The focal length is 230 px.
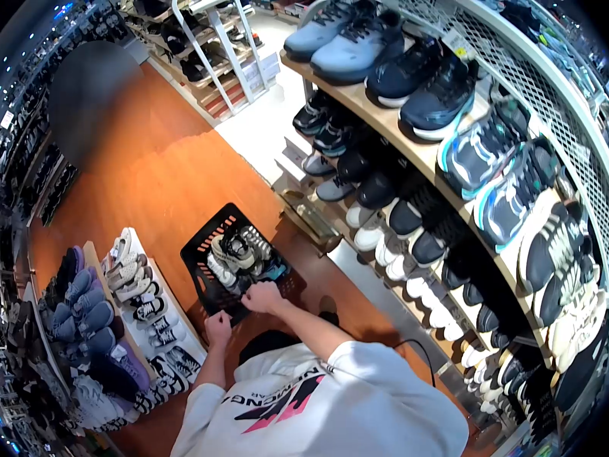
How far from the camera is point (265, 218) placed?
137.5cm

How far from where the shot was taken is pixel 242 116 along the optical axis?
5.053 ft

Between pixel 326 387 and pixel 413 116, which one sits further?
pixel 413 116

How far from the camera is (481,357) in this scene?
68.9 centimetres

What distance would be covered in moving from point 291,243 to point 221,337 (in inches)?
35.73

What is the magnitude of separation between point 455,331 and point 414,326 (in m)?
0.43

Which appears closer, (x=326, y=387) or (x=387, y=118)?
(x=326, y=387)

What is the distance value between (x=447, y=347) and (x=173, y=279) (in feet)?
5.71

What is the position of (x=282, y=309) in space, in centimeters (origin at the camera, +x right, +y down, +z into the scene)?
(-4.9, 18.5, 50.9)

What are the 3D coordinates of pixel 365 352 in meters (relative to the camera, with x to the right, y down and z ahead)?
(0.107, 0.211, 0.352)

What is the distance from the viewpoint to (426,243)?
1.853 ft

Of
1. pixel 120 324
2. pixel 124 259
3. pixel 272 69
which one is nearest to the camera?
pixel 120 324

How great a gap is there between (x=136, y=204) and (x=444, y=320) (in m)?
2.08

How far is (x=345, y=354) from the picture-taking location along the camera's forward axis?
363 millimetres

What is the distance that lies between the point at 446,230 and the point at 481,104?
0.34 metres

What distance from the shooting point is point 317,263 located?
4.411 feet

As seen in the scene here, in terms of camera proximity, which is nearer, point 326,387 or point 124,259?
point 326,387

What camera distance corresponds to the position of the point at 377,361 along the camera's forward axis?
0.32 m

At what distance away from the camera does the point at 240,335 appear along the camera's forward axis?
4.148 ft

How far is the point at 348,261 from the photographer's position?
130.6 centimetres

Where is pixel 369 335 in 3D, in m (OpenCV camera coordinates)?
(0.369, 0.597, 1.178)

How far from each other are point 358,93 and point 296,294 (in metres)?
1.14

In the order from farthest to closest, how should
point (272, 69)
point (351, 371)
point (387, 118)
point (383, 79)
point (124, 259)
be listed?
1. point (272, 69)
2. point (124, 259)
3. point (387, 118)
4. point (383, 79)
5. point (351, 371)
